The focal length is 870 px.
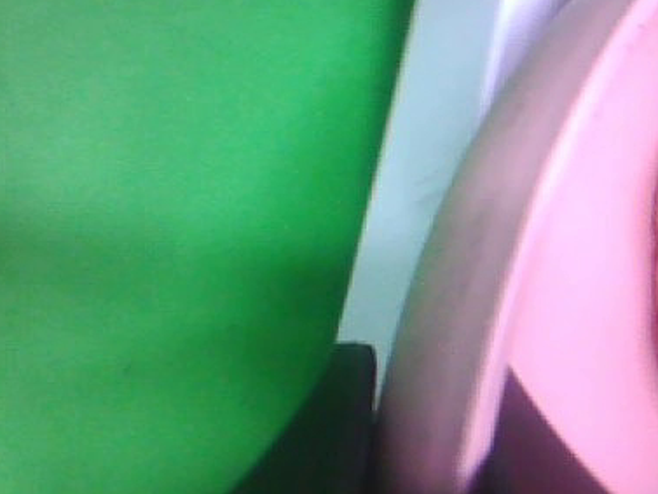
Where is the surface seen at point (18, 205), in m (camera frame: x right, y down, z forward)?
(-0.052, -0.007, 0.153)

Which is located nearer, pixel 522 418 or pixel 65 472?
pixel 522 418

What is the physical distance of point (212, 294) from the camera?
17.1 centimetres

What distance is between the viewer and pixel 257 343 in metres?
0.18

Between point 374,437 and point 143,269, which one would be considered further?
point 143,269

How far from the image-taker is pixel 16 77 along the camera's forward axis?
0.15 meters

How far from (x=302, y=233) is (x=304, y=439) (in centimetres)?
8.8

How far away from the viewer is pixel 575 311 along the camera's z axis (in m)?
0.14

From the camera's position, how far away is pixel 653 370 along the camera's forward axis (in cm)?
15.2

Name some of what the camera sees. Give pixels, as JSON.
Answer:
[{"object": "glass turntable", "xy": [438, 318]}]

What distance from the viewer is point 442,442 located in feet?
0.30

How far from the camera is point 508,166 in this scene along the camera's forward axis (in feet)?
0.31

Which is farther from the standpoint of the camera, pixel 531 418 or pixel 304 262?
pixel 304 262

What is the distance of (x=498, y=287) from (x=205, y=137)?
90 mm

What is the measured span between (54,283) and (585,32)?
10.3 cm

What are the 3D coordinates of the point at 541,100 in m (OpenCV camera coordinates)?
(0.024, -0.016, 0.095)

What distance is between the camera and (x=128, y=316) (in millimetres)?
165
